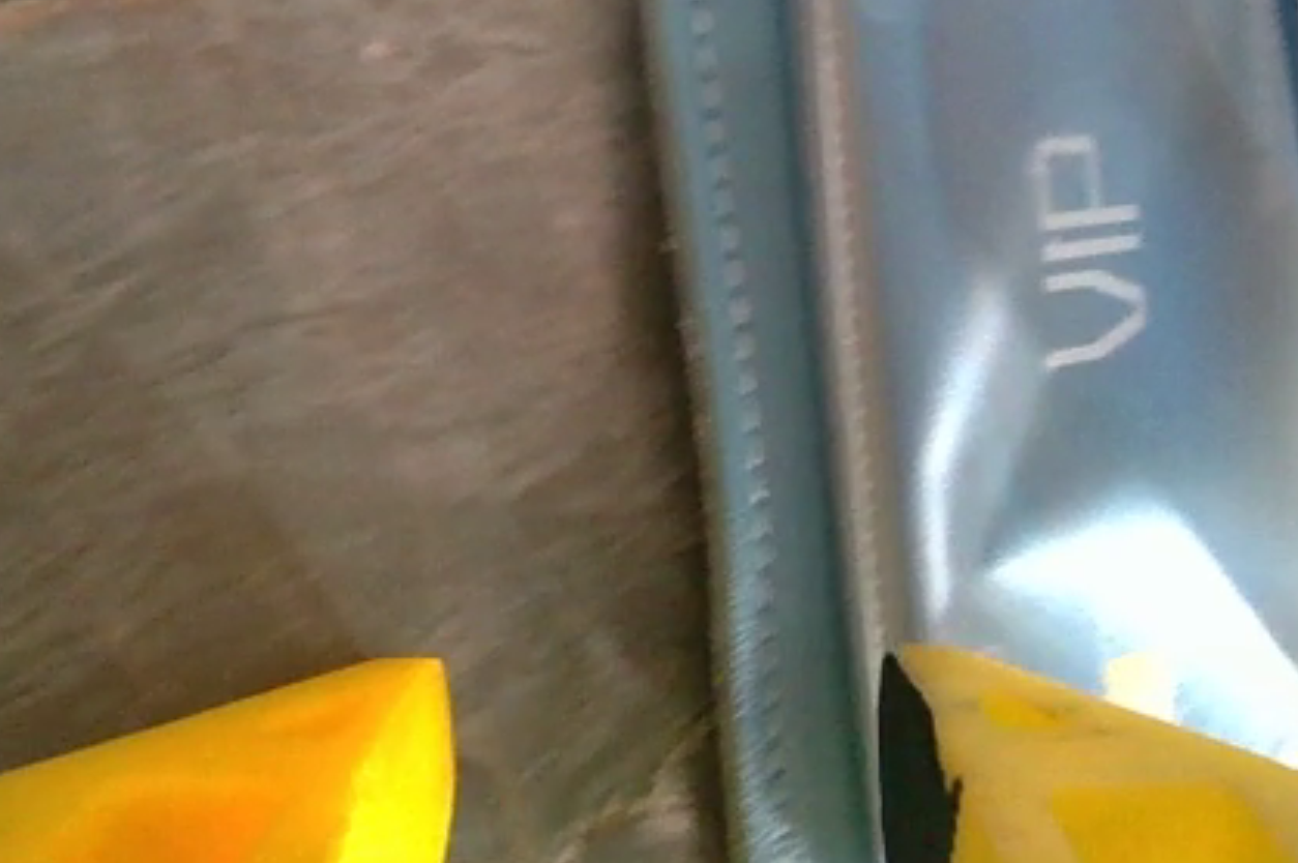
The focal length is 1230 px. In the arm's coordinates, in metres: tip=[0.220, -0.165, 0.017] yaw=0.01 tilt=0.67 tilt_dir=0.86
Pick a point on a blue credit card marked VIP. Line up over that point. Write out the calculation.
Blue credit card marked VIP: pixel (1085, 296)
Spot straight below the gripper: (598, 682)
Error right in the image ≈ 0.045 m
Error up in the image ≈ 0.032 m
Image right, in the arm's axes = (cos(yaw), sin(yaw)) = (cos(0.01), sin(0.01)) = (1.000, 0.010)
Image up, in the arm's axes = (-sin(yaw), cos(yaw)) = (-0.010, 1.000)
Move = error right × image right + error up × image up = 0.045 × (1.000, 0.010) + 0.032 × (-0.010, 1.000) = (0.045, 0.032) m
New position = tip + move = (0.220, -0.165) + (0.045, 0.032) = (0.265, -0.133) m
Distance to move = √(0.045² + 0.032²) = 0.055 m
Already lined up (within 0.02 m)? 0.055 ≥ 0.02, so no
